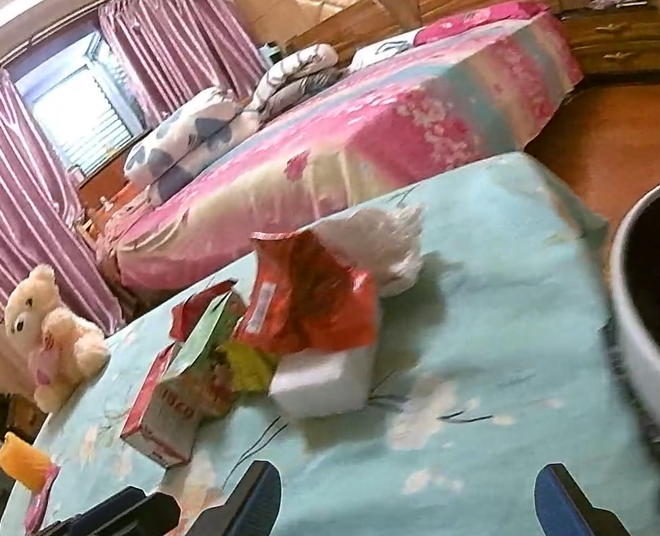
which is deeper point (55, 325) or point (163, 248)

Point (163, 248) sits farther back.

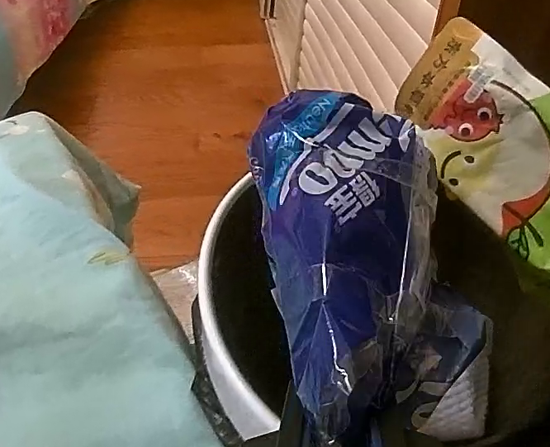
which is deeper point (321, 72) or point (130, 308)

Point (321, 72) sits farther back.

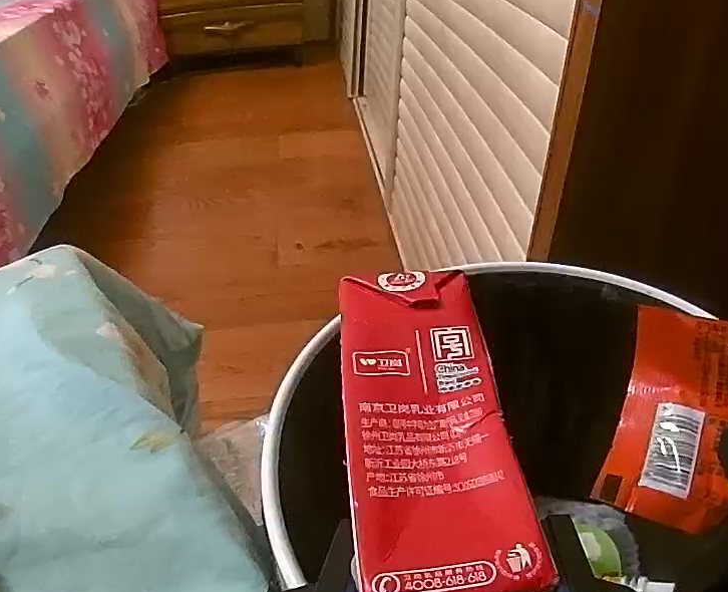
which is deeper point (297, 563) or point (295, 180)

Point (295, 180) sits farther back.

